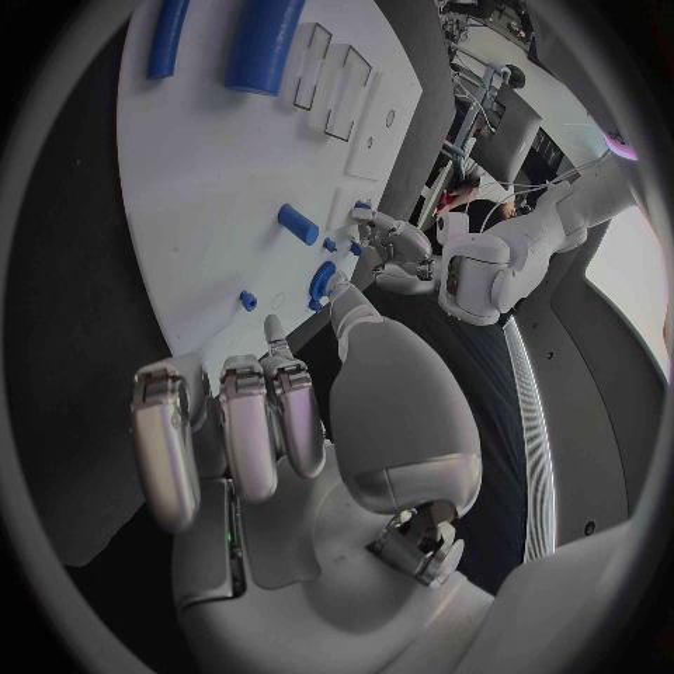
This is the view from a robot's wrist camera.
Query: Does point column 468, row 153 fall at a range of less than 50 centimetres from the camera?
Result: No
Query: does point column 312, row 278 sit further than 10 centimetres away from the lens
Result: Yes
Query: Give the depth of point column 431, row 200 relative to the camera. (Unit: centimetres) Just the number.
Result: 135.7
Query: Can you tell if point column 246, row 207 is closer to the camera than point column 361, row 202?
Result: Yes
Query: Depth reading at point column 282, row 141? (Unit: centimetres) Just the number.
Result: 11.7
Query: How far back from the lens is point column 166, row 344? (Unit: centimetres) Just the number.
Result: 13.5
